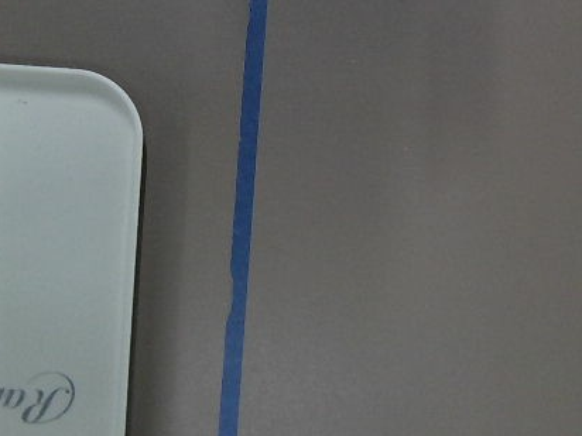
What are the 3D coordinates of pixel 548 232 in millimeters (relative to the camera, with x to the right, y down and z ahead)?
(144, 8, 360)

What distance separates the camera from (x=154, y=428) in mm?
361

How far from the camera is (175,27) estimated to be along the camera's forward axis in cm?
34.6

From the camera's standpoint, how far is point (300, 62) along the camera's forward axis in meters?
0.349

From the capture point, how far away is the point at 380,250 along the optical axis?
0.358m

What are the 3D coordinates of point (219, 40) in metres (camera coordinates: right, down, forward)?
(-0.038, -0.096, 0.347)

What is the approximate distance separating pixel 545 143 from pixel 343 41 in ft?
0.413

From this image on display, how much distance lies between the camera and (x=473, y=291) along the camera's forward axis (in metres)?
0.362

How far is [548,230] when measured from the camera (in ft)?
1.182

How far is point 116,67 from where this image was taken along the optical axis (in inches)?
13.64

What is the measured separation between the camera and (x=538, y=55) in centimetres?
35.3

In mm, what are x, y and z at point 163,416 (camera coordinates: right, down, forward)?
(-69, 107, 361)

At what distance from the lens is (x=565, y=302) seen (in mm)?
364

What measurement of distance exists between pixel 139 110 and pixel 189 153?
0.035 metres

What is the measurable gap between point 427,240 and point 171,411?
16.7 cm

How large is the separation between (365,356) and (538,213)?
0.410 ft

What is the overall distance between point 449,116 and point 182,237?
6.30 inches

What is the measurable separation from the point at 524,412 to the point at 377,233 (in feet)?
0.428
